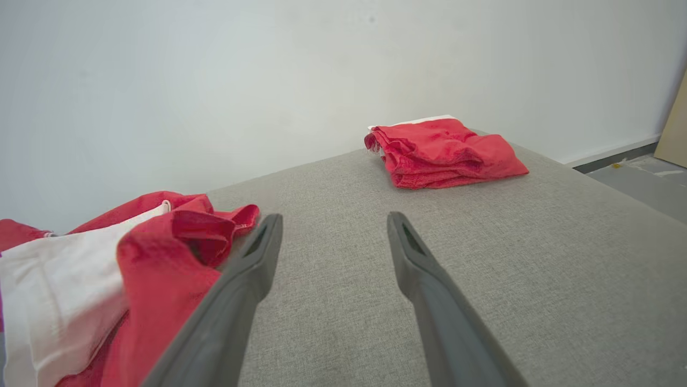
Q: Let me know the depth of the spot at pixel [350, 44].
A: 53.2 centimetres
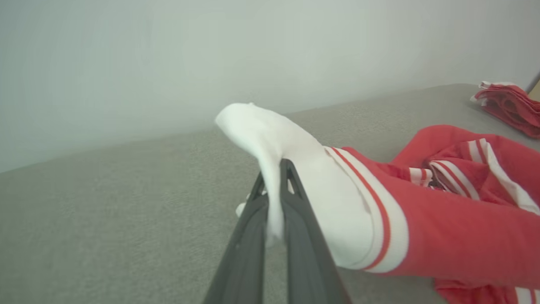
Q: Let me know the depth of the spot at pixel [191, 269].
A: 18.1 centimetres
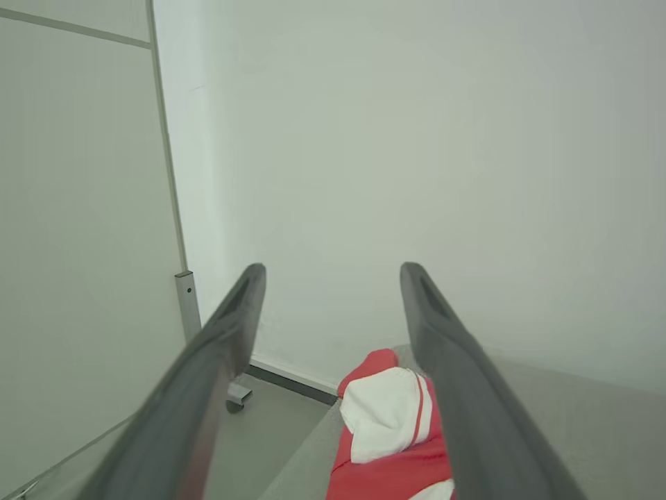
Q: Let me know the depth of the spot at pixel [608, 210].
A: 51.1 centimetres
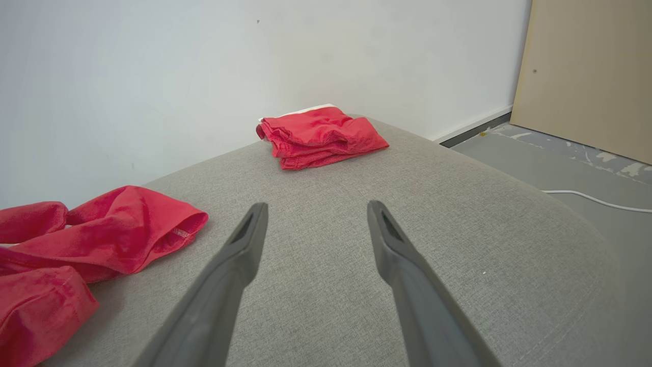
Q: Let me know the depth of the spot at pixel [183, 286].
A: 21.8 centimetres
